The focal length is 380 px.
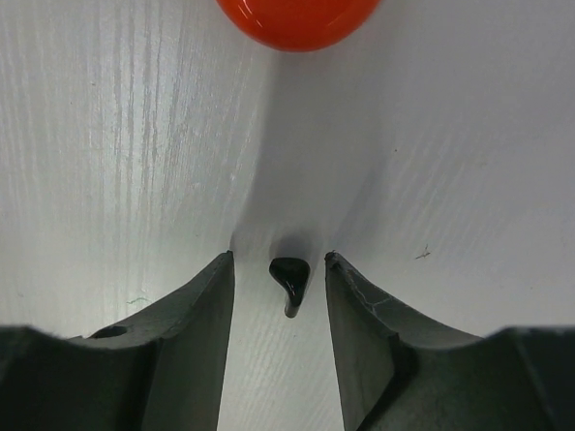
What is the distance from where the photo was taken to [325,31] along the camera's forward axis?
0.10 m

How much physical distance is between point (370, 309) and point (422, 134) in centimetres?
7.1

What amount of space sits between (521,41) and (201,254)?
13.4cm

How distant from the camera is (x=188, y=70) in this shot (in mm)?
120

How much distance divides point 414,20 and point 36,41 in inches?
4.57

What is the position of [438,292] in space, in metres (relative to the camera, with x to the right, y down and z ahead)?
(0.066, 0.034, 0.165)

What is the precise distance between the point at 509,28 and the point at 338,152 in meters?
0.06

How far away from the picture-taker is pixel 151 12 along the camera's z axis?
112 mm

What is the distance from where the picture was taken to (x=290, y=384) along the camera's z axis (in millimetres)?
195

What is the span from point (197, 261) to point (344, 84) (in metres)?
0.09

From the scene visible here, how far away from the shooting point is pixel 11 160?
134 millimetres

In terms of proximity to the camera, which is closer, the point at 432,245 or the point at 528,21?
the point at 528,21

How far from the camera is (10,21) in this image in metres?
0.11

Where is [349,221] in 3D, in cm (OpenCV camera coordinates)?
(2.4, 0.2, 14.7)

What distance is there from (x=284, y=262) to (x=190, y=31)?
8.8 centimetres

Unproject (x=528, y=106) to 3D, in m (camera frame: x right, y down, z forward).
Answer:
(0.080, -0.037, 0.126)

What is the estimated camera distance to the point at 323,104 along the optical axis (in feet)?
0.41

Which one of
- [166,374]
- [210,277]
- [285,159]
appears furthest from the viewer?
[285,159]

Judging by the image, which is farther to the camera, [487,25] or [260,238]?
[260,238]

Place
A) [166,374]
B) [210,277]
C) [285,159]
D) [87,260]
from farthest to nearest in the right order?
[87,260] → [285,159] → [210,277] → [166,374]

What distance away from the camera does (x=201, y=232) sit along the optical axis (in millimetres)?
150

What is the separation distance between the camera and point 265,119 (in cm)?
12.8

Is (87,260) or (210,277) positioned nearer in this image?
(210,277)
